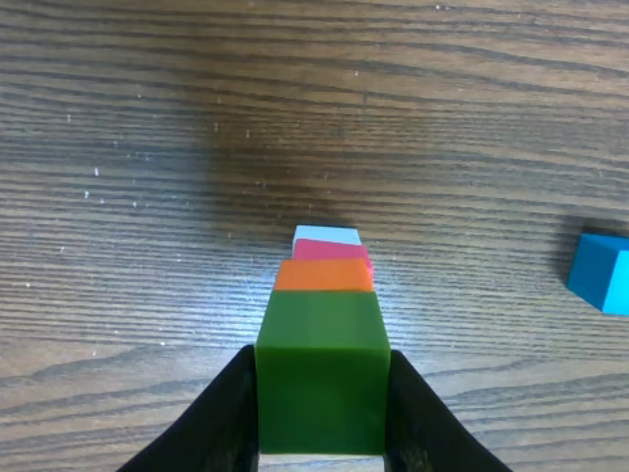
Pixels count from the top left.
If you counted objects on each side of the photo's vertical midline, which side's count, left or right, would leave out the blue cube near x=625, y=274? Left.
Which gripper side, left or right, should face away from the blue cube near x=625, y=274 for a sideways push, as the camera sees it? Left.
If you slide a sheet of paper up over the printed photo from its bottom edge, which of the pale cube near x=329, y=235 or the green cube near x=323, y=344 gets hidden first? The green cube.
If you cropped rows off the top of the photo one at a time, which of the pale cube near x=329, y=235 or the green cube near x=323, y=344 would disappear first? The pale cube.
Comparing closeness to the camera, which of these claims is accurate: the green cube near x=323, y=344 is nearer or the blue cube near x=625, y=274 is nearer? The green cube is nearer.
